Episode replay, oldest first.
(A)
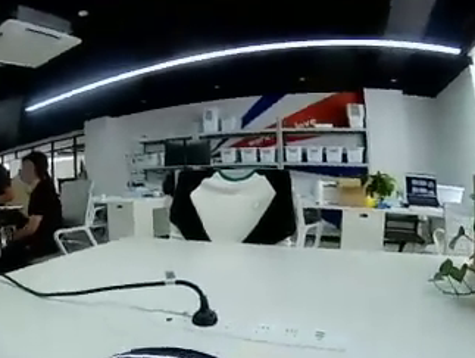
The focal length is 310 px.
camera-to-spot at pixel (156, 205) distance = 371.4 cm
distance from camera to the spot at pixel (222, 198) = 115.6 cm
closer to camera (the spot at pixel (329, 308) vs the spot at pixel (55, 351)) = the spot at pixel (55, 351)
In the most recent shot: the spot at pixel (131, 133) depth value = 570.4 cm
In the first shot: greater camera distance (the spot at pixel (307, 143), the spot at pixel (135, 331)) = the spot at pixel (307, 143)
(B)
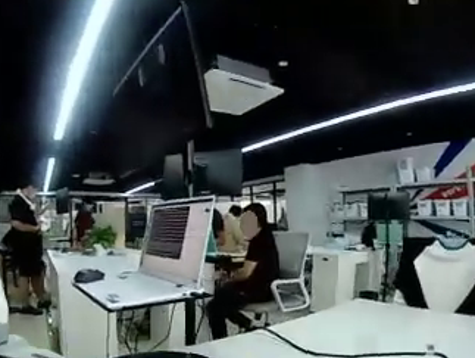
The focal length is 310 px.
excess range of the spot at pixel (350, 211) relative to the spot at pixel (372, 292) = 182.5 cm
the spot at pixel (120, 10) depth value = 233.0 cm
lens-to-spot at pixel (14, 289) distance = 292.4 cm
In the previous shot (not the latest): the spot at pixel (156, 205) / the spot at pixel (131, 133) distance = 255.2 cm
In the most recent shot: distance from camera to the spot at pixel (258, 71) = 321.8 cm
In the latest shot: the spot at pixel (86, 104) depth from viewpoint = 386.9 cm
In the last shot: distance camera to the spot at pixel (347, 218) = 533.7 cm
